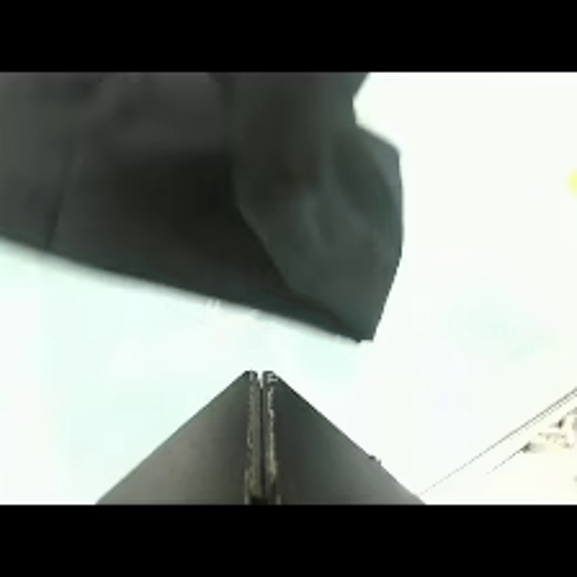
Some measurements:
Operator: Find the depth of the spot at (562, 400). Answer in cm.
Robot: Roughly 58.9 centimetres.
Operator: How far does the camera sit from the spot at (39, 364) in cm?
Robot: Roughly 37.1 centimetres.
Operator: If I'm looking through this camera, how far away is the spot at (454, 416) in cm?
Robot: Roughly 52.2 centimetres.
Operator: How far off is the spot at (416, 202) from whoever took this picture in cm?
Robot: Roughly 53.2 centimetres.
Operator: How far back from the lens is the spot at (101, 392) in cm?
Robot: Roughly 38.6 centimetres.
Operator: i need the depth for the spot at (70, 274)
Answer in cm.
Robot: Roughly 38.8 centimetres.
